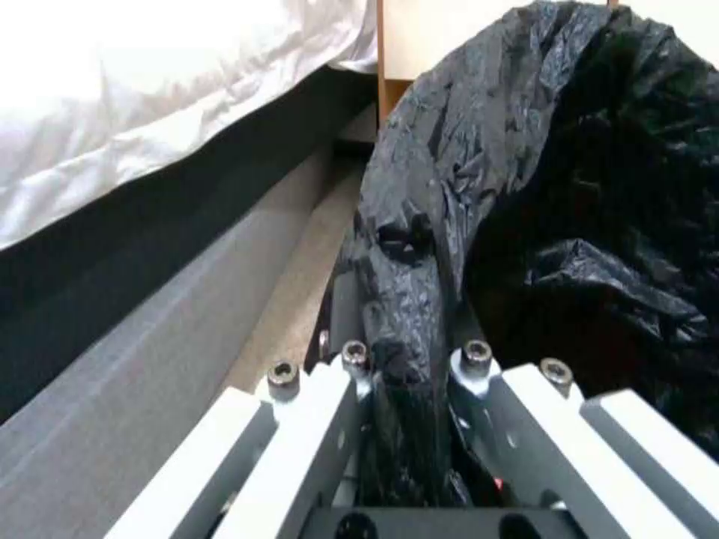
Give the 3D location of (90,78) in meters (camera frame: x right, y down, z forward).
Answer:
(-0.225, -0.120, 0.305)

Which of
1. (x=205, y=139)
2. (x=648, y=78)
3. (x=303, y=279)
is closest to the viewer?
(x=648, y=78)

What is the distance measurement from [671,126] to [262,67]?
0.466 m

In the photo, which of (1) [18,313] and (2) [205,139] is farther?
(2) [205,139]

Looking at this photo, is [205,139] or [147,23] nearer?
[147,23]

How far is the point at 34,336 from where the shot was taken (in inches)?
12.88

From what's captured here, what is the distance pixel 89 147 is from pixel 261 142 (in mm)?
281

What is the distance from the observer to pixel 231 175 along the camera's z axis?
530 millimetres

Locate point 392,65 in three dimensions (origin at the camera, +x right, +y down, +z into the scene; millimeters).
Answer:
(70, -307, 736)

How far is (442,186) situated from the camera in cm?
11.2

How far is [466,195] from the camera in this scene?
11.2cm

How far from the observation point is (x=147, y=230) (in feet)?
1.358

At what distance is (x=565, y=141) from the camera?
0.167 meters

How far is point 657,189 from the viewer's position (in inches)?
6.73

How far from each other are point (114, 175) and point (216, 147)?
5.98 inches

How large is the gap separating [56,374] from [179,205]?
0.182m

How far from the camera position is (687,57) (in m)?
0.149

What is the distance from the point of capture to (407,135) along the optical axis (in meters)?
0.118

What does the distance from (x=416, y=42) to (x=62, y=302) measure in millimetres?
630

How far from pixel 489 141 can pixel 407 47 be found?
0.660m

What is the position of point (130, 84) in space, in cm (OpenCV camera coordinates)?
(-21.1, -12.8, 33.7)

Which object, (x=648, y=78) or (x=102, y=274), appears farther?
(x=102, y=274)

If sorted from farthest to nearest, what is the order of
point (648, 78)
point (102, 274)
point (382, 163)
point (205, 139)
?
point (205, 139), point (102, 274), point (648, 78), point (382, 163)
